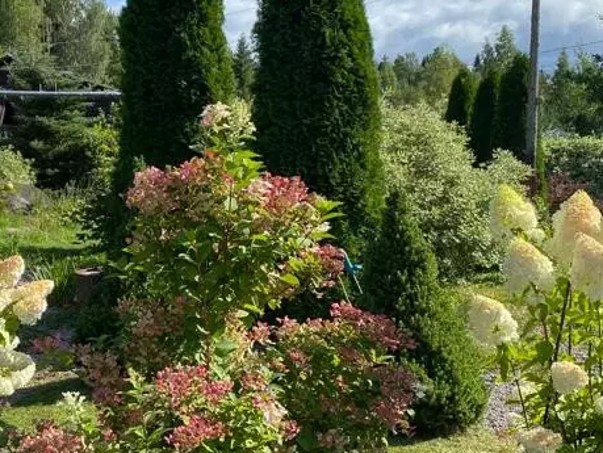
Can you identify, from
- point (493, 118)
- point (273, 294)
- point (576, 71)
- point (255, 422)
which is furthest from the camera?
point (576, 71)

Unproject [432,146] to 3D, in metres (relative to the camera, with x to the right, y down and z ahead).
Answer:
(1.57, -0.97, 10.56)

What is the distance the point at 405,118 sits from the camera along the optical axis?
10845 millimetres

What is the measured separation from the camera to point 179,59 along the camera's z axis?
6.98m

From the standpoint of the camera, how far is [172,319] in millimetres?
3288

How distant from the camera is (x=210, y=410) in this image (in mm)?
2865

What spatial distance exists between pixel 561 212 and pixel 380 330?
2.61ft

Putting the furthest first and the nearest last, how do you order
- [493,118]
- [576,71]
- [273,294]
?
[576,71] > [493,118] > [273,294]

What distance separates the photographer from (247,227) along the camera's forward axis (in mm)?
3213

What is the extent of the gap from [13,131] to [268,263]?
21.3 meters

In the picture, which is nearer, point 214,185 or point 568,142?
point 214,185

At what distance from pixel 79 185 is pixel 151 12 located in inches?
404

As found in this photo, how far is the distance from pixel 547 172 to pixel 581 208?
673 inches

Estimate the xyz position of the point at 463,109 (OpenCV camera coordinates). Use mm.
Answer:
(3693, -2702, 20279)

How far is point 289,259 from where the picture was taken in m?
3.40

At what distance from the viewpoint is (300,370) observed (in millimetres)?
3303

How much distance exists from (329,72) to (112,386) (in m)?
4.13

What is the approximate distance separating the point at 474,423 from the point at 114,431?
2.61m

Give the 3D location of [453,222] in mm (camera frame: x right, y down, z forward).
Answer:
(1763, -33, 10156)

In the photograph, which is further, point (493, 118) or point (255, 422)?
point (493, 118)

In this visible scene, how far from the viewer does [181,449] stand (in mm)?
2764

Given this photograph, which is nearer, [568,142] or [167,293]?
[167,293]

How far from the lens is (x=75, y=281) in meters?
7.76
